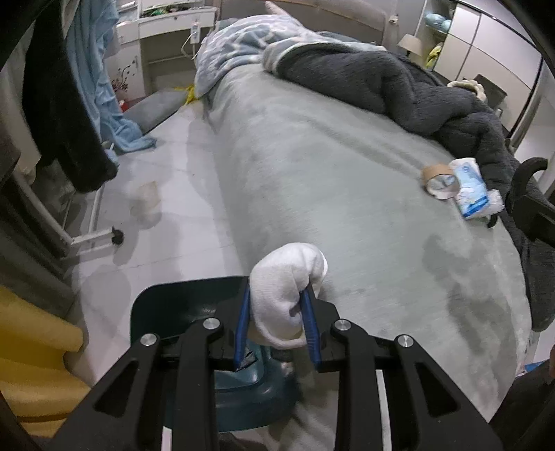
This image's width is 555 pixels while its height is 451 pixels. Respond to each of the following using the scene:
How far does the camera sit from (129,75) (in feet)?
2.811

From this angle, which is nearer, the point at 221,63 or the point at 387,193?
the point at 387,193

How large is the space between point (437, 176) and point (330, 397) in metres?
0.275

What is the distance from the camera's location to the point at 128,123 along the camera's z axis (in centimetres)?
81.9

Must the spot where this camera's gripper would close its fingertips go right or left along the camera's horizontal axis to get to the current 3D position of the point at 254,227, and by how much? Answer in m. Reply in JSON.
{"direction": "left", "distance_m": 0.029}

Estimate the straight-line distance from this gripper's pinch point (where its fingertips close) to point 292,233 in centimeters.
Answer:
9.7

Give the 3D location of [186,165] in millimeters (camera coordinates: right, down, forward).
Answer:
(-371, -269, 812)

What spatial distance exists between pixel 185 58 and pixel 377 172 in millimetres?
1696

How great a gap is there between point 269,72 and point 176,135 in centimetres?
72.9

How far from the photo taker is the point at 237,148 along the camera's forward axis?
0.366m

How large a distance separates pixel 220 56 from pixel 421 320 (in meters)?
0.778

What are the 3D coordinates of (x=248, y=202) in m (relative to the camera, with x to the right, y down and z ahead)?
(-0.040, -0.041, 0.315)

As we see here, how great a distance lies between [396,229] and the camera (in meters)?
0.181

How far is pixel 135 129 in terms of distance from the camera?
841 mm

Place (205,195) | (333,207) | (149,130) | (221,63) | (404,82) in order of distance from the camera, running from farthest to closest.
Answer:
(149,130)
(205,195)
(221,63)
(404,82)
(333,207)

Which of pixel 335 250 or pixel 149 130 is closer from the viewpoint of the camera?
pixel 335 250

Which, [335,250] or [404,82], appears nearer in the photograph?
[335,250]

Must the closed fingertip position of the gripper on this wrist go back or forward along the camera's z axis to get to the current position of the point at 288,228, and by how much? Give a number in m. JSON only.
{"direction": "forward", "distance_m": 0.096}

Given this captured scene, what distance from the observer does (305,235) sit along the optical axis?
0.207 m

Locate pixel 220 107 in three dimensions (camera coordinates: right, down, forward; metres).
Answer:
(-0.158, -0.349, 0.524)

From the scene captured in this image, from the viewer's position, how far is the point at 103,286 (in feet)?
1.603

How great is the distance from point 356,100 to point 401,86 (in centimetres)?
10.2

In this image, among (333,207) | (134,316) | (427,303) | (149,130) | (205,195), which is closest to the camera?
(427,303)

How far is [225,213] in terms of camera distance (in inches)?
27.66

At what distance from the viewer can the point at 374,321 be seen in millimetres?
145

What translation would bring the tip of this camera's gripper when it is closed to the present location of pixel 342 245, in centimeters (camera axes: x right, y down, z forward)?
(6.0, -2.1, 5.2)

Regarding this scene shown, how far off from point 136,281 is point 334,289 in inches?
23.33
